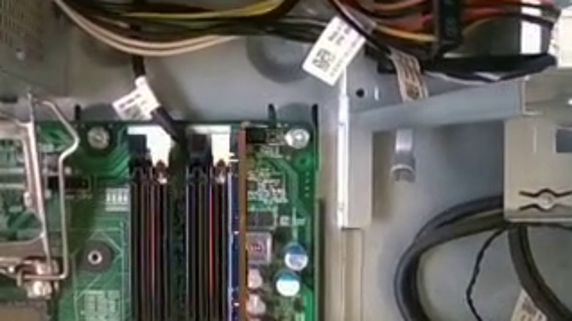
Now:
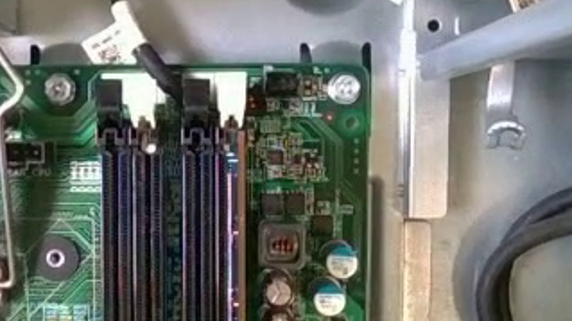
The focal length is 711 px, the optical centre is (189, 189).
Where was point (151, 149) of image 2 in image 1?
[164, 181]
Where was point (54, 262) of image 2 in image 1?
[94, 260]
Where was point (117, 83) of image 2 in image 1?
[143, 137]
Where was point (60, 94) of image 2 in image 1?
[98, 141]
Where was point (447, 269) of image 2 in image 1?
[373, 262]
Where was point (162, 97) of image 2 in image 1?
[171, 144]
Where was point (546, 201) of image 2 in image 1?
[439, 215]
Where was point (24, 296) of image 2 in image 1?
[72, 285]
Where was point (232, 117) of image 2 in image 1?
[221, 159]
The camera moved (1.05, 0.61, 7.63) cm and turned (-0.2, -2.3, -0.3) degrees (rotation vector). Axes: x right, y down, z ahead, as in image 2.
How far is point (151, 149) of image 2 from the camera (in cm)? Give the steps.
In image 1: (164, 181)
Lens distortion: small
Without the rotation = (164, 181) rotated by (0.2, 2.3, 0.3) degrees = (193, 178)
Parallax in x = 193 - 151 = 42 px
Pixels from centre = 193 - 189 = 4 px
Depth = (focal length * move right - pixels from centre * move ahead) / parallax = (711 * 1.05 - 4 * 7.63) / 42 = (746.55 - 30.52) / 42 = 716.03 / 42 = 17.0 cm
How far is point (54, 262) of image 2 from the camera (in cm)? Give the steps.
In image 1: (94, 260)
Lens distortion: small
Without the rotation = (94, 260) rotated by (0.2, 2.3, 0.3) degrees = (123, 257)
Parallax in x = 123 - 54 = 69 px
Pixels from centre = 123 - 189 = -66 px
Depth = (focal length * move right - pixels from centre * move ahead) / parallax = (711 * 1.05 - (-66) * 7.63) / 69 = (746.55 - (-503.58)) / 69 = 1250.13 / 69 = 18.1 cm
